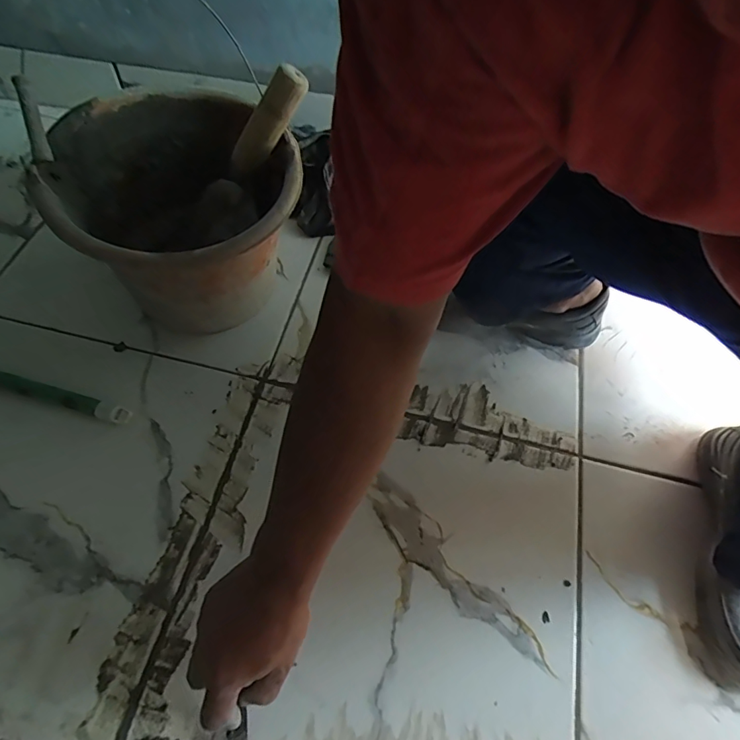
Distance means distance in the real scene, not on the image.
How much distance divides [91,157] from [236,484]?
42.8 centimetres

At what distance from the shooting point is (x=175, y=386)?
0.599m

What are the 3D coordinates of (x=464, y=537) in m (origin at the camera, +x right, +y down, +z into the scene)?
(0.104, 0.184, 0.527)

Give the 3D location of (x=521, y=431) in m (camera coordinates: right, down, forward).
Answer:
(0.190, 0.076, 0.599)

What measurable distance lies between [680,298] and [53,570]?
0.681 m

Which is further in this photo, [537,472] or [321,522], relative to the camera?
[537,472]

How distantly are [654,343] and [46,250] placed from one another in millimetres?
871

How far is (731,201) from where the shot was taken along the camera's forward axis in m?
0.199

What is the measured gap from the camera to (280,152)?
1.815ft

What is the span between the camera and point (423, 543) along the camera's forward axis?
0.522 m

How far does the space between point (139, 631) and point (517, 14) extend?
557 millimetres

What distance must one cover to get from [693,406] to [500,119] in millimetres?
565

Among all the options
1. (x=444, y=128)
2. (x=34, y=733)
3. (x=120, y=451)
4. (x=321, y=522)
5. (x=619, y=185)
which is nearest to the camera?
(x=444, y=128)

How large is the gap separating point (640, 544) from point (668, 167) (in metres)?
0.461

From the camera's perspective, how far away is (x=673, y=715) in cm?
45.6

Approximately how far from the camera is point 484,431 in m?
0.595

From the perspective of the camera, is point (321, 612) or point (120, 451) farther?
point (120, 451)

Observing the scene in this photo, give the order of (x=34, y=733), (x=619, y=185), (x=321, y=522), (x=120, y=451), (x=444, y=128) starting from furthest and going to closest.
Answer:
(x=120, y=451), (x=34, y=733), (x=321, y=522), (x=619, y=185), (x=444, y=128)

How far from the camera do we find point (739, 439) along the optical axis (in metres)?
0.536

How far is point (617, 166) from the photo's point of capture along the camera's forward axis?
0.819 ft

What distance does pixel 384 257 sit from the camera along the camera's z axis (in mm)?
280

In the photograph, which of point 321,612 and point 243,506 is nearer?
point 321,612

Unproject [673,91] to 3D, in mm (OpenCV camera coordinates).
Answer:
(116, -107, 184)
